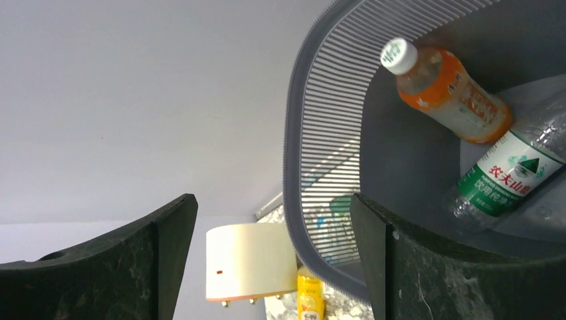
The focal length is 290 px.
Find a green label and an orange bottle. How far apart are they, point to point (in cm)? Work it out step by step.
Green label: at (507, 177), depth ≈ 32.5 cm
Orange bottle: at (448, 93), depth ≈ 29.7 cm
Gap across the image ≈ 12.2 cm
Depth gap = 32.5 - 29.7 = 2.8 cm
Straight-line distance = √(gap across the image² + depth gap²) = √(12.2² + 2.8²) = 12.5 cm
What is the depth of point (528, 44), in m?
0.28
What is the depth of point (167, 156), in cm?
61.0
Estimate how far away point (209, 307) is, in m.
0.95
